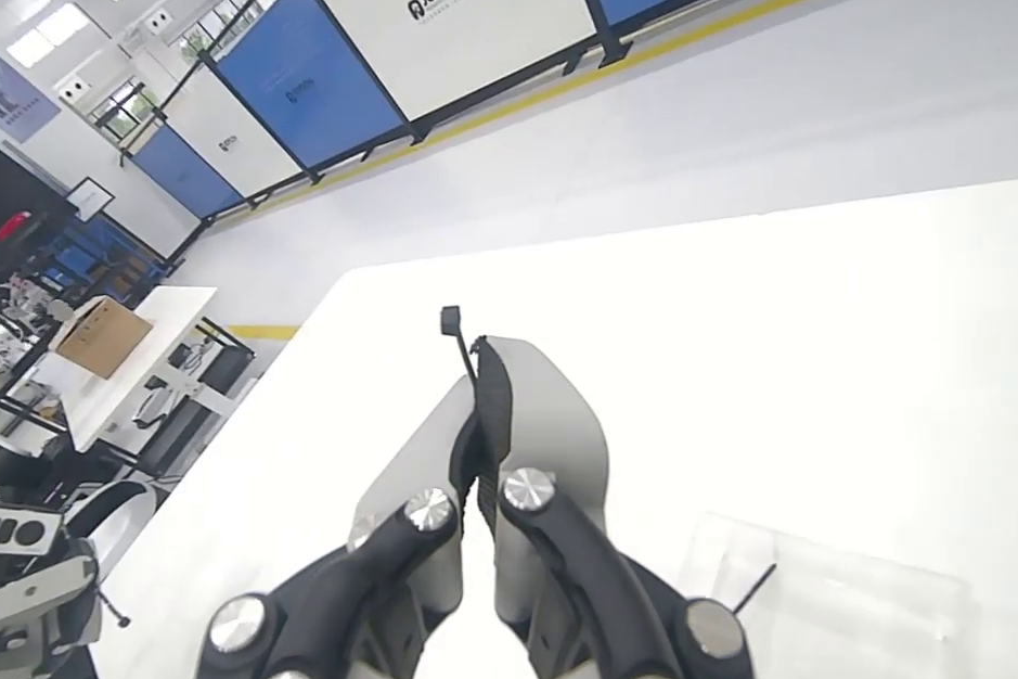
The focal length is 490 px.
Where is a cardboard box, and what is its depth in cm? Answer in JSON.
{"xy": [102, 333], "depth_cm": 167.8}
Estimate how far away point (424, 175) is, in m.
2.516
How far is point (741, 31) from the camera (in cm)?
166.6
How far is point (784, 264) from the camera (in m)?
0.338
